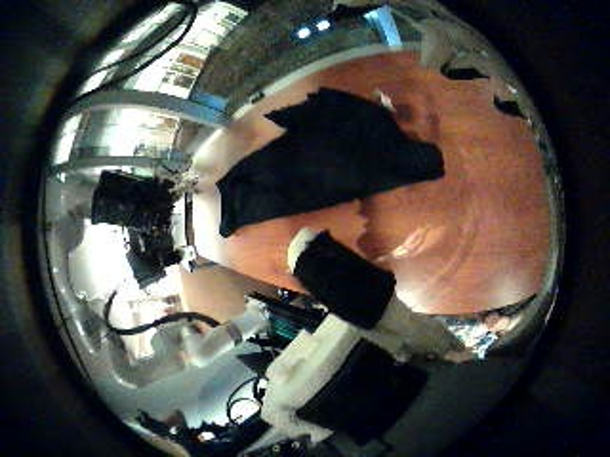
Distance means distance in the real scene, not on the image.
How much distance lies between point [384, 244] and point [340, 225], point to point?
About 9 cm.

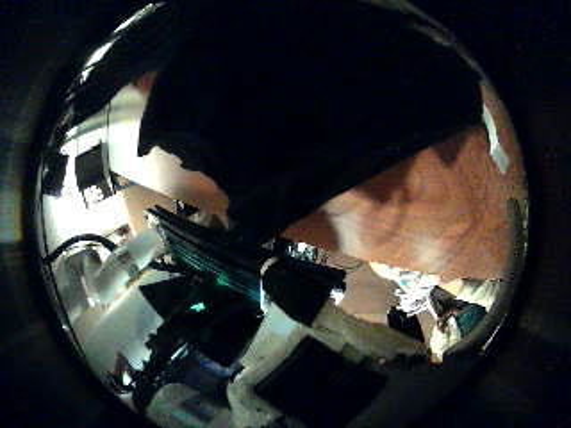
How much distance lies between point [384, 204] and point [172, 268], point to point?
About 56 cm.

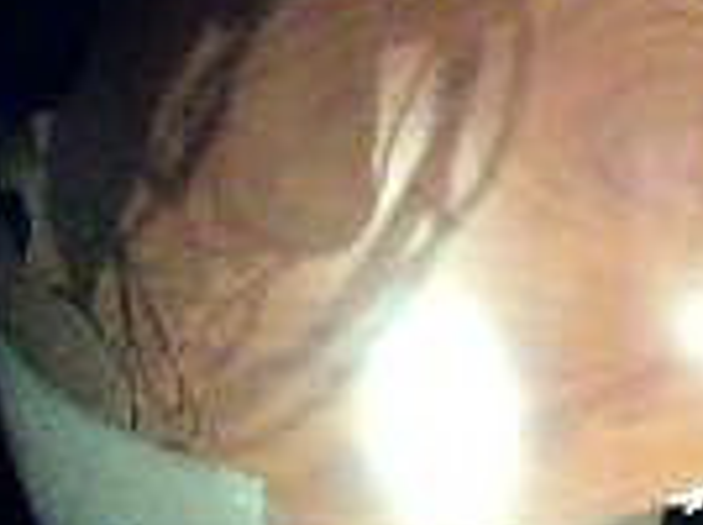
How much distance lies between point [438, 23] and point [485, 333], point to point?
About 10 cm.

